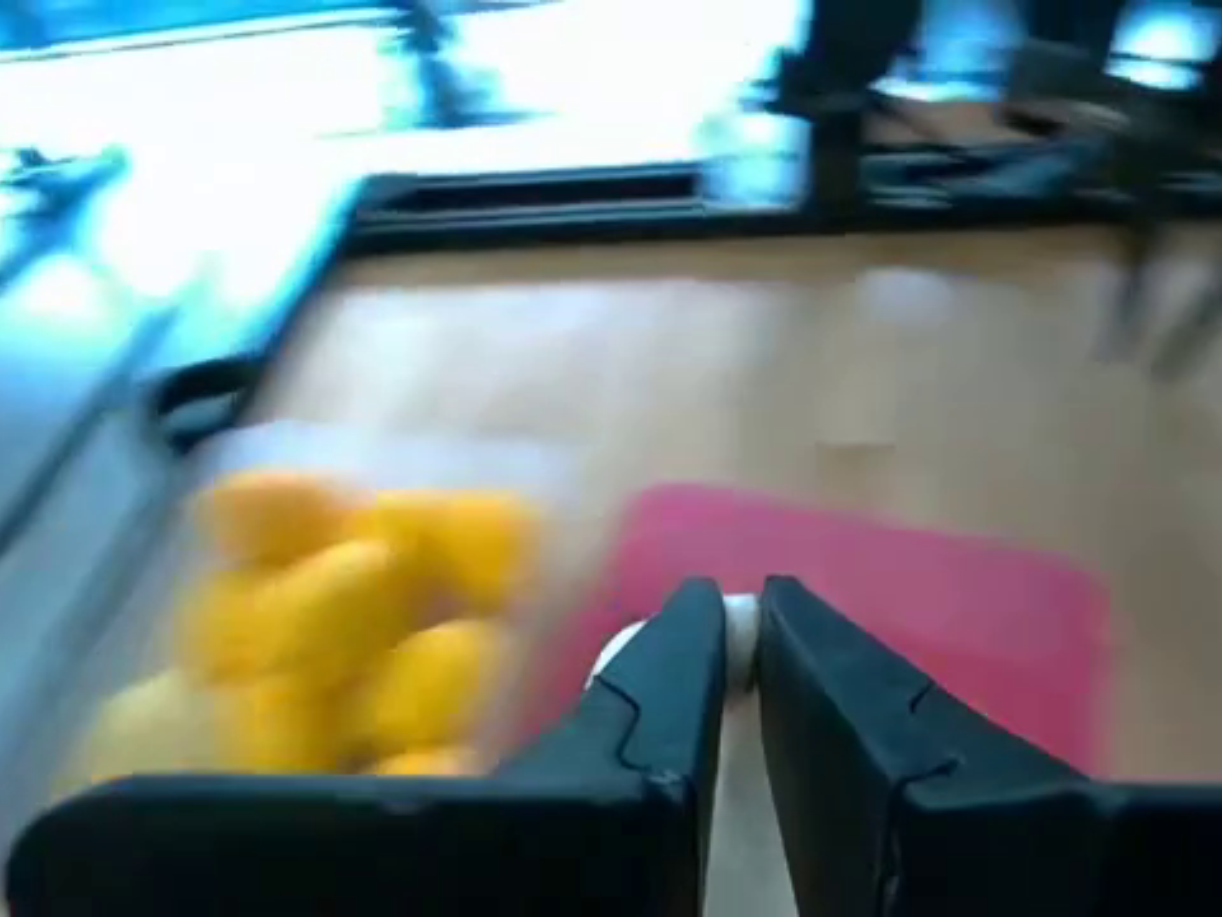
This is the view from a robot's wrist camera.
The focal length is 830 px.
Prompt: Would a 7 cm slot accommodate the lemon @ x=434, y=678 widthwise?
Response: yes

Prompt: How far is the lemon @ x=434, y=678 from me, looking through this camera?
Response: 32.7 cm

